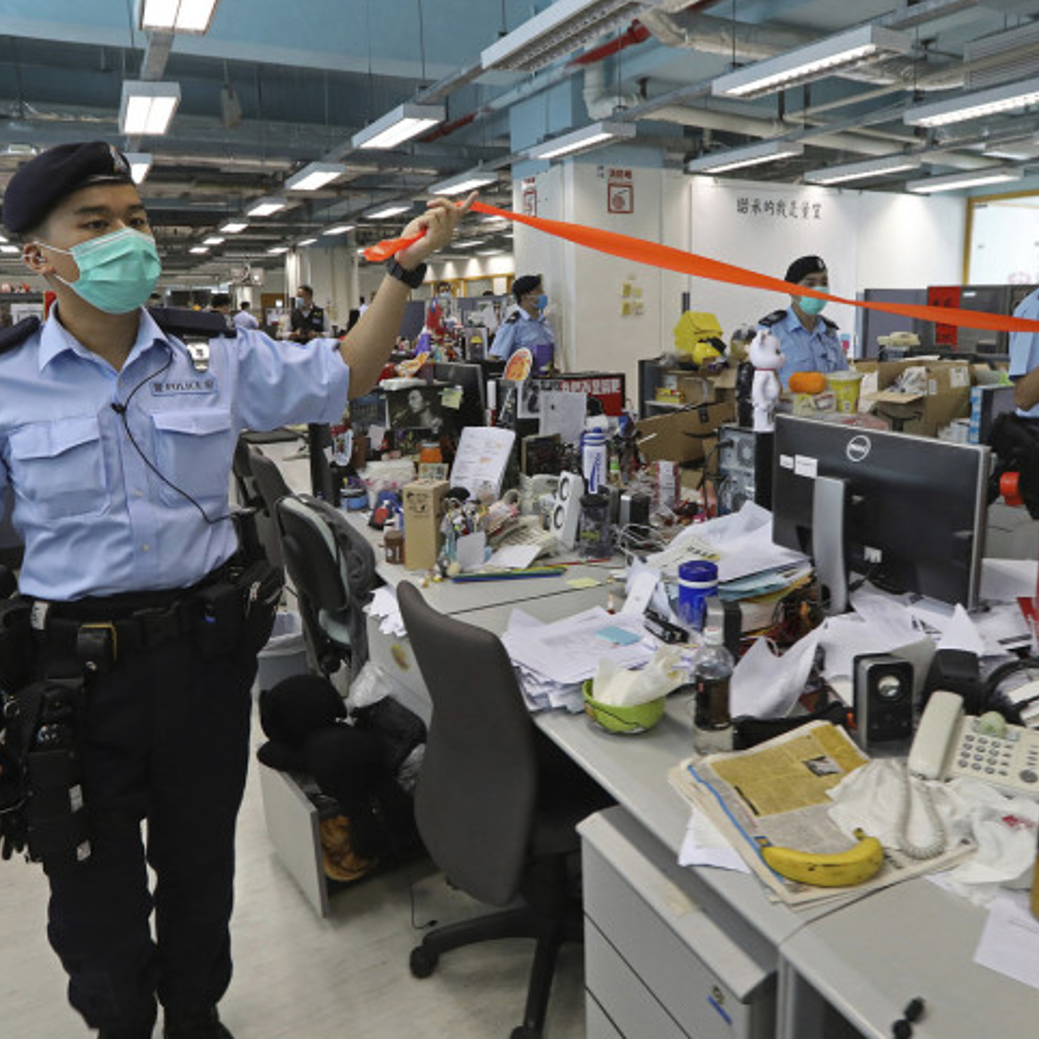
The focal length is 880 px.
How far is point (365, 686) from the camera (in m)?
2.504
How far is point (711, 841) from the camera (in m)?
1.257
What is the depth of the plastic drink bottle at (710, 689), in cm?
156.2
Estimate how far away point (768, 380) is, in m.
2.614
